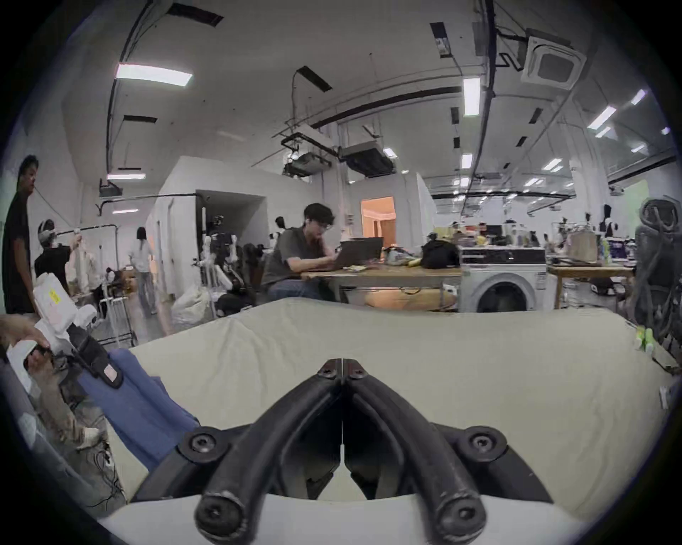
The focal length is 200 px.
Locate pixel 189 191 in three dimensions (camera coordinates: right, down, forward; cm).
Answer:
(-301.5, -161.8, 305.6)

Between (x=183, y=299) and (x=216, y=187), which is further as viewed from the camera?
(x=216, y=187)

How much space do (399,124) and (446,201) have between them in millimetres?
3396

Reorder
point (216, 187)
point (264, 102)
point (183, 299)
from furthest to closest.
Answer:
1. point (264, 102)
2. point (216, 187)
3. point (183, 299)

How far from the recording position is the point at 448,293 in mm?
1214

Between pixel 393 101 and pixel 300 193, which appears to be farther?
pixel 300 193

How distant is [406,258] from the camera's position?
1291 mm

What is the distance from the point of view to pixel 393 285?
120.5 centimetres

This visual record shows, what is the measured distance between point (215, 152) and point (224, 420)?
6672 mm

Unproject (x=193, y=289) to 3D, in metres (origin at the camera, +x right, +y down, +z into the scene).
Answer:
(-2.645, 0.297, 3.002)

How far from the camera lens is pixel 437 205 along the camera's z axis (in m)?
7.008

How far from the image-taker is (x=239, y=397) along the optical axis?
362 millimetres

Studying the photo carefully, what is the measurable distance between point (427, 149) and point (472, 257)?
24.498ft

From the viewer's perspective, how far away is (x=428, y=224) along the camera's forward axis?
6.265m

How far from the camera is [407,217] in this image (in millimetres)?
5803

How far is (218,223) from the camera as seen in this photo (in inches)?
103.87

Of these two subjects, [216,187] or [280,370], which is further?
[216,187]

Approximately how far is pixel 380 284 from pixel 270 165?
6.069m

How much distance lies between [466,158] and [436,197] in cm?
209.3

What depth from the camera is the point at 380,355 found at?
21.35 inches

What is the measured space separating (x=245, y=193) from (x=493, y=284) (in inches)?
193.95

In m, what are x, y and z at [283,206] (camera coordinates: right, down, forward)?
(-1.578, -1.820, 5.188)

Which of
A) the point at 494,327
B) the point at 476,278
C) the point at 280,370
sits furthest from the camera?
the point at 476,278
